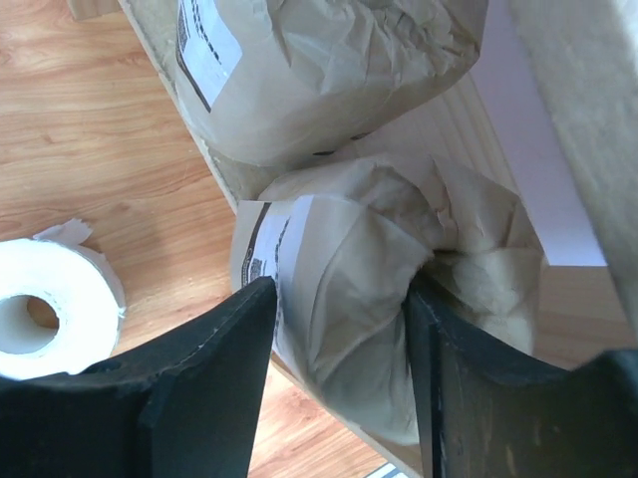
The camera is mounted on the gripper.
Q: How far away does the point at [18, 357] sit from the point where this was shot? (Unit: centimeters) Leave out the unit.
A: 28.5
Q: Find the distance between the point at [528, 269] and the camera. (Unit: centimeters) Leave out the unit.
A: 13.4
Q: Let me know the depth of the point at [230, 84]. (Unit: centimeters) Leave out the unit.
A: 16.2
